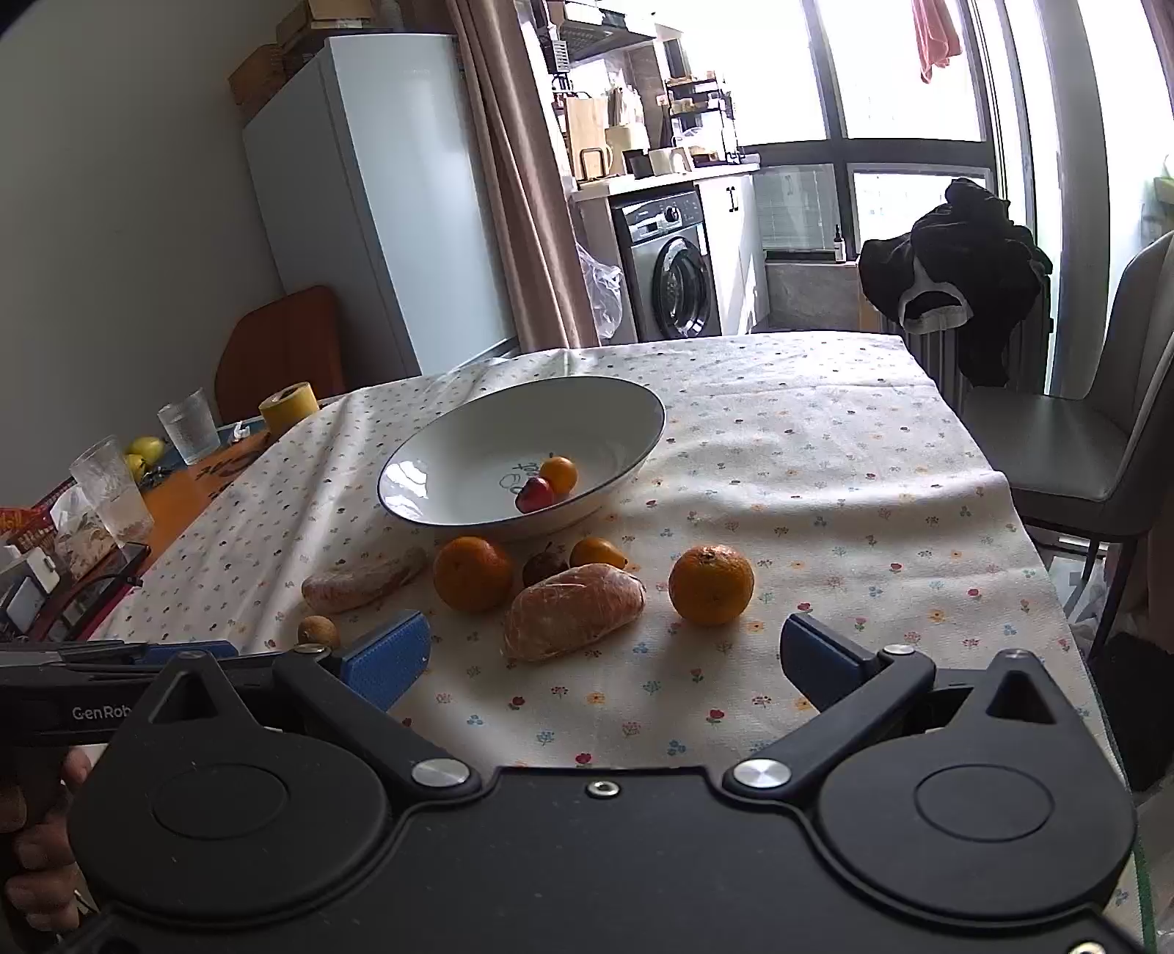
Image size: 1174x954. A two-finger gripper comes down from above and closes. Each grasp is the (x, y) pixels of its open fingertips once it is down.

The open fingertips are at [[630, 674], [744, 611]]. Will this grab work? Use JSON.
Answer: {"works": false, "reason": "finger_hits_object"}

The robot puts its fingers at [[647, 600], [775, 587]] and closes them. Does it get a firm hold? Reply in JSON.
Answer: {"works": true}

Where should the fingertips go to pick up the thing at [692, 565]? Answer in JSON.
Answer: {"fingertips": [[633, 617], [790, 587]]}

